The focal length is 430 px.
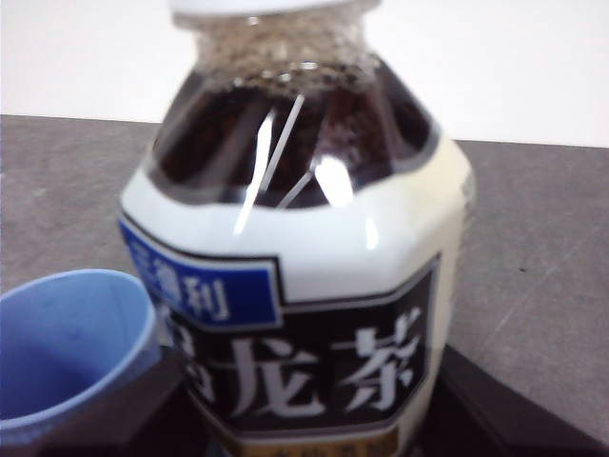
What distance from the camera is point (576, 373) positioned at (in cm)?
28.7

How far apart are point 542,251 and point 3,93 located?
0.771m

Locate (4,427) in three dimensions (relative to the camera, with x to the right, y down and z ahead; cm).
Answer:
(-10.2, 6.6, 14.0)

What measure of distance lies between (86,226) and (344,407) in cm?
43.5

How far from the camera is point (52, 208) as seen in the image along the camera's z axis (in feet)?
1.507

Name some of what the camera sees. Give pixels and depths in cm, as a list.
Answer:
- dark tea bottle [304, 256]: 5.3 cm

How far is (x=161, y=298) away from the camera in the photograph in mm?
63

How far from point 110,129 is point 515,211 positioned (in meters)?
0.565

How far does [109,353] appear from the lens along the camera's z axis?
0.228m

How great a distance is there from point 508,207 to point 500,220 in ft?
0.105

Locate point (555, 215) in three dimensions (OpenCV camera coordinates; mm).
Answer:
(253, -12, 449)

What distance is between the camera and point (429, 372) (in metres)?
0.088

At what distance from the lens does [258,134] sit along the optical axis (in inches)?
2.23

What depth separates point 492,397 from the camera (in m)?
0.079

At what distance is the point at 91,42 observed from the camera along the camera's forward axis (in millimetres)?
601

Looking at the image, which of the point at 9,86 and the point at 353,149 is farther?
the point at 9,86

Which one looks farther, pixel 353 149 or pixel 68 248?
pixel 68 248

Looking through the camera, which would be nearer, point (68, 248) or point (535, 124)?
point (68, 248)
